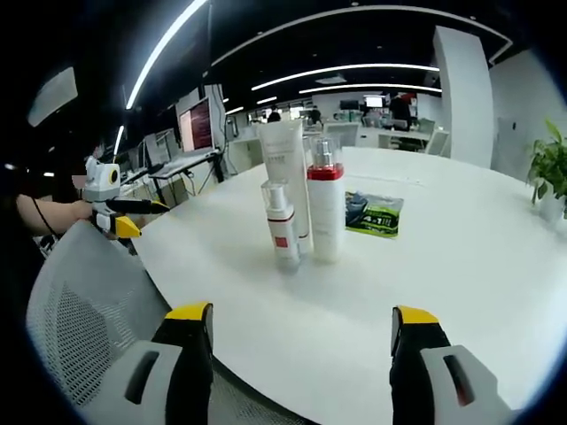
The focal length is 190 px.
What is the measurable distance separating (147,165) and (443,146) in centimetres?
281.2

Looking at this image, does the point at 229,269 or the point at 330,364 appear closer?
the point at 330,364

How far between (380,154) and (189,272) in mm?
930

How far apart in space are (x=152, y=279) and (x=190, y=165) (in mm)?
510

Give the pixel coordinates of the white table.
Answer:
(461,266)

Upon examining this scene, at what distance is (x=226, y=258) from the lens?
291 mm

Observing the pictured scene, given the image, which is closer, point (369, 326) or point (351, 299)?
point (369, 326)

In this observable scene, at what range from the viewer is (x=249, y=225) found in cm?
38.0

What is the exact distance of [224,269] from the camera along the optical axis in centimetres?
26.7

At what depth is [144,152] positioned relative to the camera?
1094mm

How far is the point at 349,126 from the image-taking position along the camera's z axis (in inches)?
68.56

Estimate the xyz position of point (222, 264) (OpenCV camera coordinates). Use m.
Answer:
(-0.116, 0.070, 0.280)

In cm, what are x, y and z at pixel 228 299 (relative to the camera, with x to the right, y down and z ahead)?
(-8.6, 10.2, 21.6)

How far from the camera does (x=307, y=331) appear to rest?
16.8cm

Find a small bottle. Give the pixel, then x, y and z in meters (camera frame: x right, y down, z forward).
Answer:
(282, 226), at (-0.014, 0.006, 0.210)

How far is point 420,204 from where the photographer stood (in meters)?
0.35

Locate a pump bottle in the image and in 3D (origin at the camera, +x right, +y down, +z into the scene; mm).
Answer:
(325,208), at (35, -14, 210)

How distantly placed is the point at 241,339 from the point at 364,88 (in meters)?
6.44

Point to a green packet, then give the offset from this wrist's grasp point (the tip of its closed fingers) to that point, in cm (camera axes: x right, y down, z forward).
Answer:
[374,215], offset (14.2, -6.6, 21.1)

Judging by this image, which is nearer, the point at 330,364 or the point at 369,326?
the point at 330,364

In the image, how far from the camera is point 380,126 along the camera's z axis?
2.89 meters

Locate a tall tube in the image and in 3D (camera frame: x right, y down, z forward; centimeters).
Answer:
(285, 177), at (-1.1, -5.2, 22.2)
